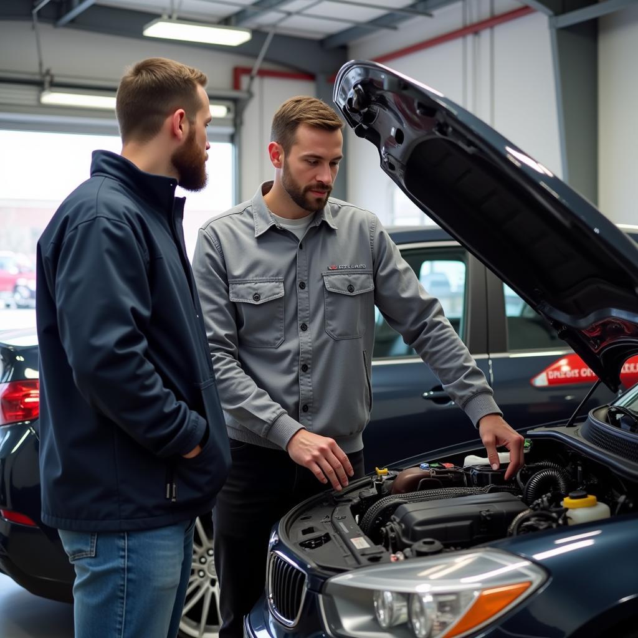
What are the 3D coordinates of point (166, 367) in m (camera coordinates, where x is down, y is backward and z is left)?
(0.10, -1.75, 0.31)

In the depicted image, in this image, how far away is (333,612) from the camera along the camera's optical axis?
1.67 m

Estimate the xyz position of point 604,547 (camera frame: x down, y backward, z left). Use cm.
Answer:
(42, -159, -53)

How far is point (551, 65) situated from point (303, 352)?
278 inches

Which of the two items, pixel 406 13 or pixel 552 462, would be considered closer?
pixel 552 462

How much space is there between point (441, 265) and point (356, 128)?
1.56m

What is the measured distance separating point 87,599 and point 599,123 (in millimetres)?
7483

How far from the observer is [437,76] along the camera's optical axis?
10008 mm

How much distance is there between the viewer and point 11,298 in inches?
416

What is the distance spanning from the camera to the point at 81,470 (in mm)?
1670

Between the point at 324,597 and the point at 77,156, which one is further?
the point at 77,156

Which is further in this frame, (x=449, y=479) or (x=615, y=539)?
(x=449, y=479)

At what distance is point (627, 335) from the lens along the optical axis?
203 cm

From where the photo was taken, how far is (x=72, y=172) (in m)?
10.7

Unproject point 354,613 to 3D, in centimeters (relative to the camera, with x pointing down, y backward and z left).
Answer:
(56, -164, -7)

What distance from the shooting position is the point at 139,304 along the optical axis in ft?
5.49

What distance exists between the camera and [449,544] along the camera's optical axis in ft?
6.09

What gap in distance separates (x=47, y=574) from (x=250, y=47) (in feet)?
29.7

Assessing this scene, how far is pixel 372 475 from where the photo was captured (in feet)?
7.82

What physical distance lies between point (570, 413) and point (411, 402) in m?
0.68

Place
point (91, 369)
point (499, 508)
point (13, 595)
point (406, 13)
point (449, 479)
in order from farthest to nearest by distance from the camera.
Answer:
point (406, 13) → point (13, 595) → point (449, 479) → point (499, 508) → point (91, 369)

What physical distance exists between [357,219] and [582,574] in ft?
4.20

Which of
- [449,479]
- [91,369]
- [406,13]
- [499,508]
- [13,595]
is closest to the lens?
[91,369]
